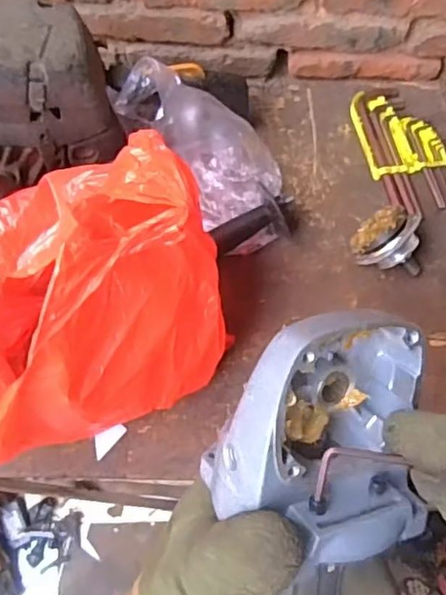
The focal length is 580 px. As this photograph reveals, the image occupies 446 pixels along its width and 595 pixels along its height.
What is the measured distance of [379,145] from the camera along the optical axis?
670 millimetres

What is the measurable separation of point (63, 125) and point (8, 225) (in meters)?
0.116

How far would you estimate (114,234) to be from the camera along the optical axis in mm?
383

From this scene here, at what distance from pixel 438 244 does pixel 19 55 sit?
0.457 m

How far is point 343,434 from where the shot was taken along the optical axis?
0.849 feet

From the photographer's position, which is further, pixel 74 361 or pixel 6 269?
pixel 6 269

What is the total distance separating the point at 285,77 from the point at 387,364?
762 mm

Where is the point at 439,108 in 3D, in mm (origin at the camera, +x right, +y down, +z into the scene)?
(259, -226, 699)

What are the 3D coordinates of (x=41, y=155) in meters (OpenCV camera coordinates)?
(-0.174, -0.136, 0.554)

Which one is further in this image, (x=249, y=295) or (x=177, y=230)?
(x=249, y=295)

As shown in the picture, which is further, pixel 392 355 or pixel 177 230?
pixel 177 230

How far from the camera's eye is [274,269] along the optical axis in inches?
24.92

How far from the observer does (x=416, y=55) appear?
85.3cm

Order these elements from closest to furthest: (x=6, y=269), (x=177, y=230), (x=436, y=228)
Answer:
(x=177, y=230) → (x=6, y=269) → (x=436, y=228)

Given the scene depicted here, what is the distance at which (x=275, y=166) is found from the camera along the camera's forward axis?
26.18 inches

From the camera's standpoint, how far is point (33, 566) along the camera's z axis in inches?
51.17

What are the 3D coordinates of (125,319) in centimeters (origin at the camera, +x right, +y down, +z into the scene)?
(-7.3, 1.7, 43.5)

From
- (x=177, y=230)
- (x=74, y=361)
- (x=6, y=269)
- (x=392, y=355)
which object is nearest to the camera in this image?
(x=392, y=355)

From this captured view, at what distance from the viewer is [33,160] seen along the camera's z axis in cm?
55.5

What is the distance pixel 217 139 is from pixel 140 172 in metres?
0.280

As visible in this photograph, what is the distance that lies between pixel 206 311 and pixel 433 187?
1.071 feet

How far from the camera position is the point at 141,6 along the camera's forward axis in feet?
2.606

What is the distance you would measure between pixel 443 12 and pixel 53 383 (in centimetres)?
70.7
